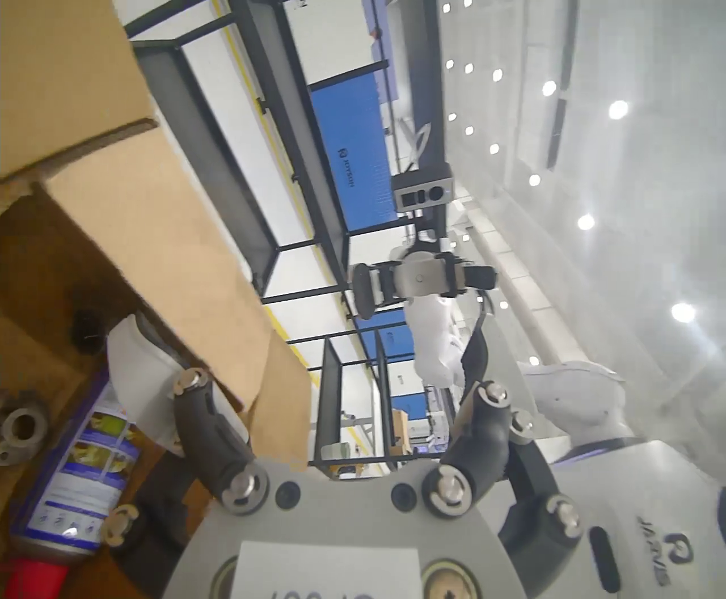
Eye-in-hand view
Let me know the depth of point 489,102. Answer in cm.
497.2cm
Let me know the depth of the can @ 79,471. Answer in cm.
18.5cm
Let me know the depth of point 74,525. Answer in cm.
16.6cm
